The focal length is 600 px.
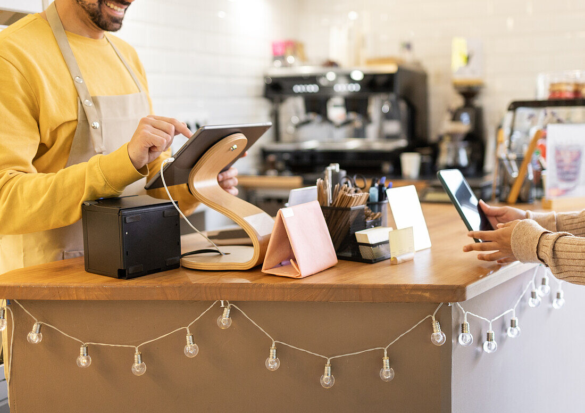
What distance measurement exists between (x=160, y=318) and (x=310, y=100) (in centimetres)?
358

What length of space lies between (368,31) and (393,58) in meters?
0.62

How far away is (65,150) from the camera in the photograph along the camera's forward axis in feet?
6.05

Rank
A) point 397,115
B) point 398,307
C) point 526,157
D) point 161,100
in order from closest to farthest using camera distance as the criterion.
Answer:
1. point 398,307
2. point 526,157
3. point 161,100
4. point 397,115

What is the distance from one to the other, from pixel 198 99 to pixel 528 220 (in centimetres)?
299

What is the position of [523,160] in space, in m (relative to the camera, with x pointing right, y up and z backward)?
(1.08, 0.22, -2.80)

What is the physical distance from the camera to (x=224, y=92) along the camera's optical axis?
4.43 m

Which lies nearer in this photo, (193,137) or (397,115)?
(193,137)

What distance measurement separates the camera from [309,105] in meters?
4.89

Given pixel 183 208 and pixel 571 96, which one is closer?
pixel 183 208

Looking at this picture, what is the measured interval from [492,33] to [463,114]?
0.69m

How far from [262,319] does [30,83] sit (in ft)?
3.14

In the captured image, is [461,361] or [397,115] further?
[397,115]

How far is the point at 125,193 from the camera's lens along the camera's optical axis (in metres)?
1.94

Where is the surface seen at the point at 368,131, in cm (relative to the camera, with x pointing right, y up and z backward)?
(59, 59, -468)

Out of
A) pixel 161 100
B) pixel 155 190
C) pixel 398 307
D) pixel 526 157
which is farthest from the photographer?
pixel 161 100

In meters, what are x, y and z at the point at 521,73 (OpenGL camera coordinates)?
(1.73, 1.00, -4.51)

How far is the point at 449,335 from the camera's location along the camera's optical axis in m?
1.40

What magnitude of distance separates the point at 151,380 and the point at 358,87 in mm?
3288

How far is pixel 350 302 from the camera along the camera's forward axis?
4.69ft

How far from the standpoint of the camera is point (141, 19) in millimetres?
3678

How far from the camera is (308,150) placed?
464 centimetres

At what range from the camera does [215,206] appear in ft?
5.25
